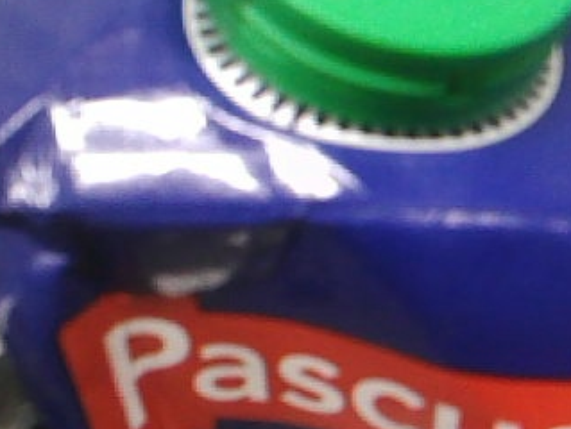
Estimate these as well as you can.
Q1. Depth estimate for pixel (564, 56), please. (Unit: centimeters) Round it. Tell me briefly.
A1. 6 centimeters.

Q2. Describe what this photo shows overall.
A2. The photo is a blurry close-up of the top of a shiny blue carton with a green screw top. A red band on its front carries white lettering that begins with "Pascu" and runs out of view. Light reflects brightly off the folded corner on the left.

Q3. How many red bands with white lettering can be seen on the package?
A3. Just one

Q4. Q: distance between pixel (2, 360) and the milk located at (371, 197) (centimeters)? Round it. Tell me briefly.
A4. Looks like 5 centimeters.

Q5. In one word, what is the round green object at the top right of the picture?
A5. Cap

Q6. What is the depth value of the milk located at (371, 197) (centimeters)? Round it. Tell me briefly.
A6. Approximately 6 centimeters.

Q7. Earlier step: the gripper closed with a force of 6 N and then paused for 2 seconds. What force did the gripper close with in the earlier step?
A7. 6 N

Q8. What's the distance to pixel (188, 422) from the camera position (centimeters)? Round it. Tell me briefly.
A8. 7 centimeters.

